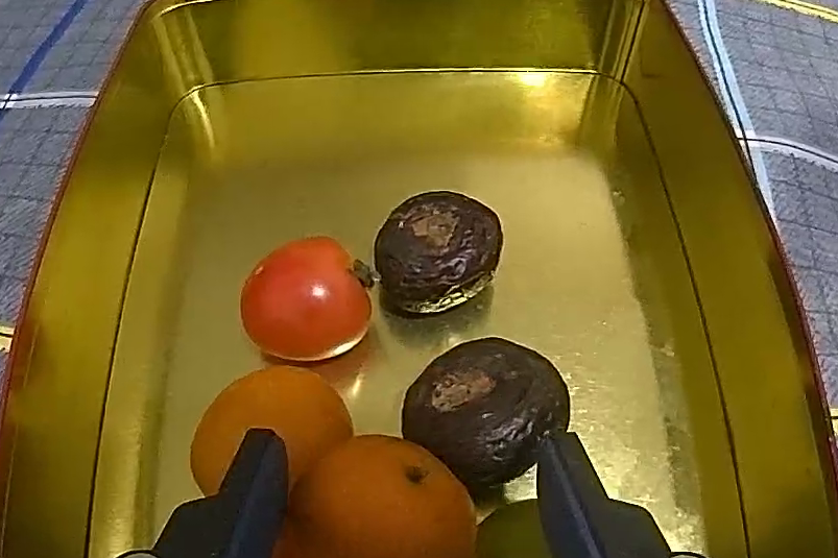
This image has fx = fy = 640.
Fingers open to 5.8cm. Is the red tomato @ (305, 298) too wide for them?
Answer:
no
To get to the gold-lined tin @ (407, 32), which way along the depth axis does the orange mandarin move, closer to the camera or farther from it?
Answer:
farther
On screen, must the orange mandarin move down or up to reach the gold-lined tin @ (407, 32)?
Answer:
up
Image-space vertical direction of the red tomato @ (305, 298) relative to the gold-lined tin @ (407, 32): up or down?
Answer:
down
